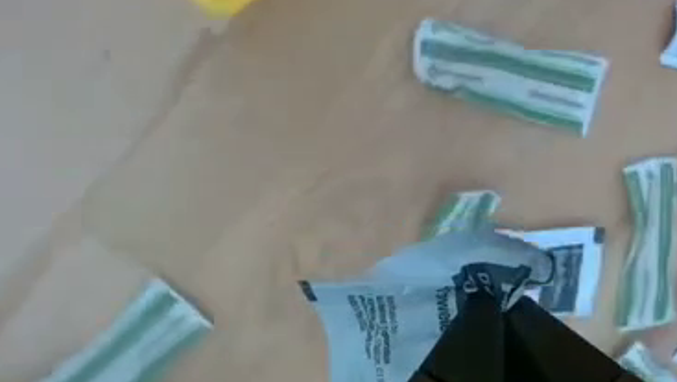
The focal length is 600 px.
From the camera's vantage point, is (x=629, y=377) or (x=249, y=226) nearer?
(x=629, y=377)

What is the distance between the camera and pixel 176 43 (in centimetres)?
23.6

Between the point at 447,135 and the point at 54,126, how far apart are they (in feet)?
0.490

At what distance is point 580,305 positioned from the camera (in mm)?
272

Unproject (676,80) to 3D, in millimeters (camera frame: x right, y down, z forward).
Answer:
(154, -51, 254)

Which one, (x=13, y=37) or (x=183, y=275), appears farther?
(x=183, y=275)

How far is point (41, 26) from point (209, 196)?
8.2cm

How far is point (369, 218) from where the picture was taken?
0.257m

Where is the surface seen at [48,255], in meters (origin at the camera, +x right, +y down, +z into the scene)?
(-0.109, 0.025, 0.249)

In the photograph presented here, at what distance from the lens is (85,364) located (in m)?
0.258

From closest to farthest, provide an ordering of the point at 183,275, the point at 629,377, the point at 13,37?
the point at 629,377
the point at 13,37
the point at 183,275

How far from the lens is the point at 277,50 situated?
0.785 ft

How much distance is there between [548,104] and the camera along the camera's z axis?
9.86 inches

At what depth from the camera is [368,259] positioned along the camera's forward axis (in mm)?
260

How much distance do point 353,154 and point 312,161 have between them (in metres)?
0.017

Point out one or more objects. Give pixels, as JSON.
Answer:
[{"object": "white packet", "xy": [397, 307]}]

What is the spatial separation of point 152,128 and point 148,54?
0.027 metres

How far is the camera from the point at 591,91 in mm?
252
